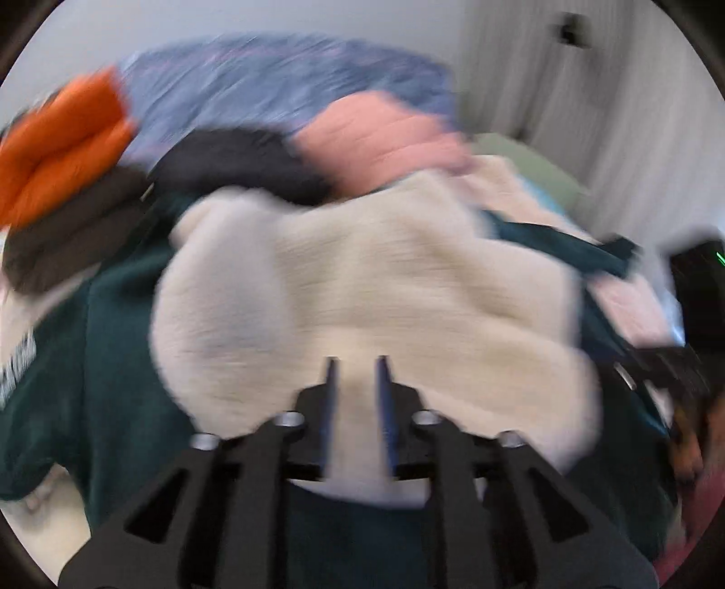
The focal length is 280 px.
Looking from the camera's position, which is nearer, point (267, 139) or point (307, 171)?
point (307, 171)

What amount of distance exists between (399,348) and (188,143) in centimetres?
45.9

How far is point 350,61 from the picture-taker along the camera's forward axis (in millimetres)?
759

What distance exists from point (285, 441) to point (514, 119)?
58.15 inches

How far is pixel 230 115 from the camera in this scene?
65.4 cm

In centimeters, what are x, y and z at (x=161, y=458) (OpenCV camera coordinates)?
(-11.2, 9.2, 10.8)

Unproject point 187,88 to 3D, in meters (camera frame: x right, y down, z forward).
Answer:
(-0.535, -0.649, 0.561)

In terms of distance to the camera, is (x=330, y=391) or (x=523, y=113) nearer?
(x=330, y=391)

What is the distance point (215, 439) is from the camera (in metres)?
0.067

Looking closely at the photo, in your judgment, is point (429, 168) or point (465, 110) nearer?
point (429, 168)

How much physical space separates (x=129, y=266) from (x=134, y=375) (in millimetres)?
107

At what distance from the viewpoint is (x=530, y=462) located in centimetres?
5.5

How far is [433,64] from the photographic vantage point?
886mm

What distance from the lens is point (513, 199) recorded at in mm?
652

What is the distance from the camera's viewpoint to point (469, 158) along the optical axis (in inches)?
15.33

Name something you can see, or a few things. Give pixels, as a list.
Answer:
- cream fleece garment [363, 295]
- dark green sweatshirt [103, 363]

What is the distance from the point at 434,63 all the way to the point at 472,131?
458 mm

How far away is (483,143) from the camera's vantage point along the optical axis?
1.016 metres
